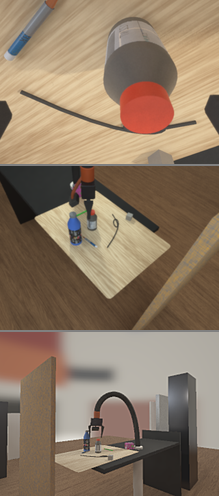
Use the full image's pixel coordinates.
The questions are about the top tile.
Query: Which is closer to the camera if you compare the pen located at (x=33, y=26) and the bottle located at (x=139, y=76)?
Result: the bottle
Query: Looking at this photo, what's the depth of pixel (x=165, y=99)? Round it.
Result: approximately 9 cm
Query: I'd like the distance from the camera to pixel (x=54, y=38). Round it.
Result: approximately 19 cm
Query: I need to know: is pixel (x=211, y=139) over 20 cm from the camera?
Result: yes
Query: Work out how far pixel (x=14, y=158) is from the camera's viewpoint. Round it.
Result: approximately 33 cm
